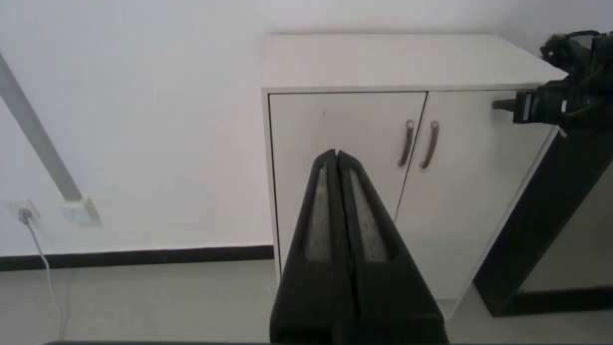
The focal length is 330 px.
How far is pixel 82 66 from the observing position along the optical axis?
678 mm

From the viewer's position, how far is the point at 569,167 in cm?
66.9

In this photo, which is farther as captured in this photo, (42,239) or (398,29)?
(42,239)

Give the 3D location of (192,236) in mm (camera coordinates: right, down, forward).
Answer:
(-354, 200, 1013)

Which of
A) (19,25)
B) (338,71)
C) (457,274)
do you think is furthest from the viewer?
(457,274)

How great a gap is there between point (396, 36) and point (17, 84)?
0.799m

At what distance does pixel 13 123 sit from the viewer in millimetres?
741

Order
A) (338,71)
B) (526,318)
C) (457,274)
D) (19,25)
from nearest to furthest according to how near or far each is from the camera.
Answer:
(338,71) → (19,25) → (457,274) → (526,318)

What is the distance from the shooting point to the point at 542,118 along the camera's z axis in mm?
437

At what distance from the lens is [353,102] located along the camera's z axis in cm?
47.6

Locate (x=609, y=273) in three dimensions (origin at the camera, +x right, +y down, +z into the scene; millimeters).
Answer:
(838, 280, 881)

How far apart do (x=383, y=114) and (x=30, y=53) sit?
2.318 feet

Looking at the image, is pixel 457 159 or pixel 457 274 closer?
pixel 457 159

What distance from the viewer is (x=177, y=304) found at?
0.980 meters

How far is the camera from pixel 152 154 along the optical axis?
0.818 m

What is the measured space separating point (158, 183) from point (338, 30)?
600 millimetres

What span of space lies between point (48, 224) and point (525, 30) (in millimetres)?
1330

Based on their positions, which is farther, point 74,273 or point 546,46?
point 74,273

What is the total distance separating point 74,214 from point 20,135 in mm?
245

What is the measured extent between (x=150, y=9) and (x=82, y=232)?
70.3cm

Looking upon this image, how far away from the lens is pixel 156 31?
64.9 cm

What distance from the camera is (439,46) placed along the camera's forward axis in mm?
622

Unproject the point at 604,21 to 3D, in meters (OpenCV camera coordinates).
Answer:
(0.655, -0.332, 0.707)
